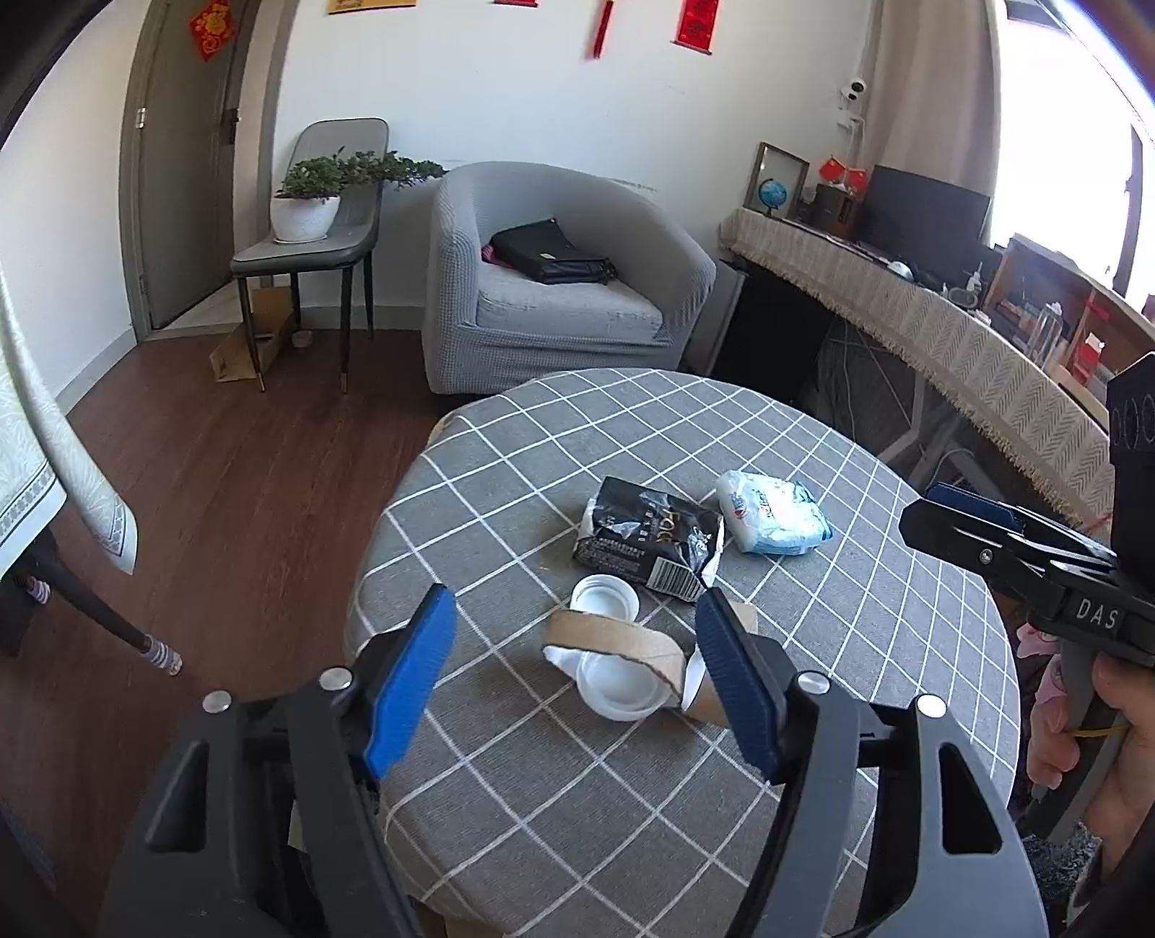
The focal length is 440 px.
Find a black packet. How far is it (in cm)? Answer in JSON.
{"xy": [655, 539], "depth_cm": 22.2}
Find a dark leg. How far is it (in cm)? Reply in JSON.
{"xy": [346, 275], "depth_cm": 98.8}
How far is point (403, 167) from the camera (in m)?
0.998
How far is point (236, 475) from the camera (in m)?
0.851
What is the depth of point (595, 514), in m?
0.225
